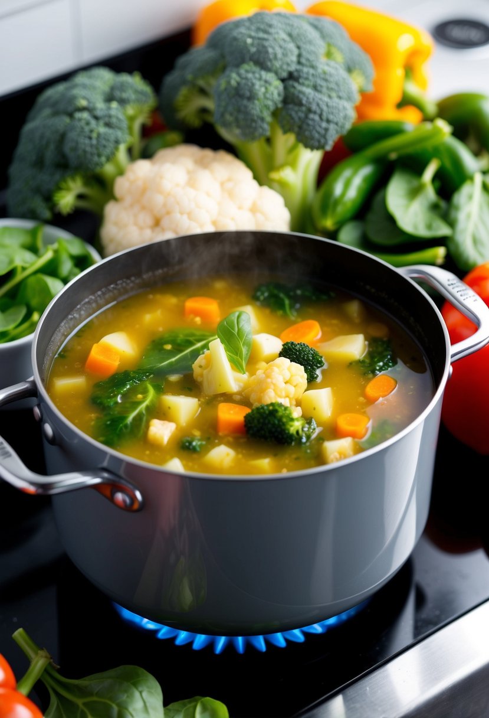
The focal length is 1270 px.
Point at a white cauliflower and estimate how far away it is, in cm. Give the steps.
Location: (188, 199)
Edges: (106, 206), (279, 195)
Size in the image = √((279 - 106)² + (206 - 195)²) = 173 px
Physical size ≈ 13.9 cm
Distance from the camera = focal length · physical size / size in the image = 1270 · 13.9 / 173 = 102.0 cm
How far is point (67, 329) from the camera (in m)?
0.867
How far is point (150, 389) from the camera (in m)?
0.813
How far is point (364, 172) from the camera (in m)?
1.063
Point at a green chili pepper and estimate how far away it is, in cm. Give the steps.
Location: (366, 173)
Edges: (313, 216), (438, 118)
Size in the image = √((438 - 313)² + (216 - 118)²) = 159 px
Physical size ≈ 13.2 cm
Distance from the camera = focal length · physical size / size in the image = 1270 · 13.2 / 159 = 105.4 cm
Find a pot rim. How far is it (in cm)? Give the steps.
Location: (243, 477)
Edges: (36, 385), (446, 376)
Size in the image = √((446 - 36)² + (385 - 376)²) = 410 px
Physical size ≈ 22.2 cm
Distance from the camera = focal length · physical size / size in the image = 1270 · 22.2 / 410 = 68.8 cm
